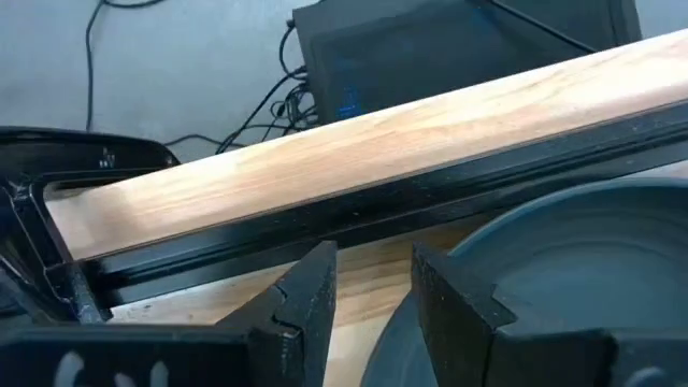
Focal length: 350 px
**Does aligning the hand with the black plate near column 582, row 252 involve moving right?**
yes

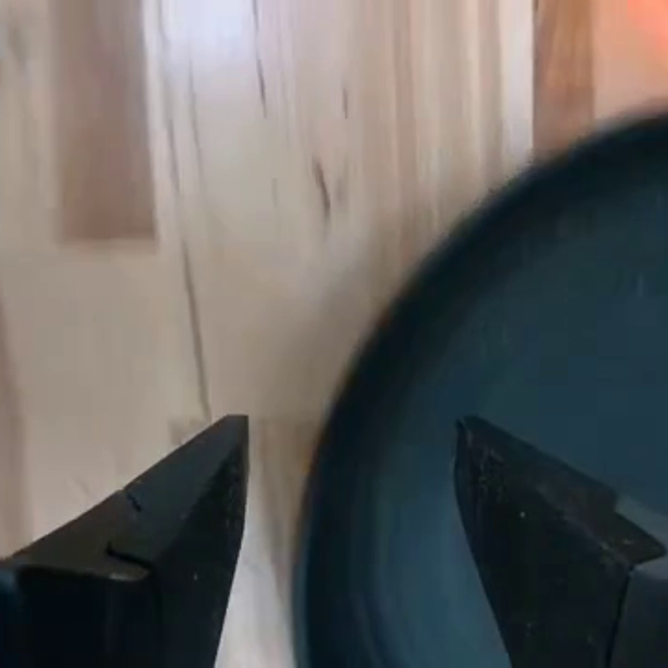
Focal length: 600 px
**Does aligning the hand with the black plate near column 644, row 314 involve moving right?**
yes

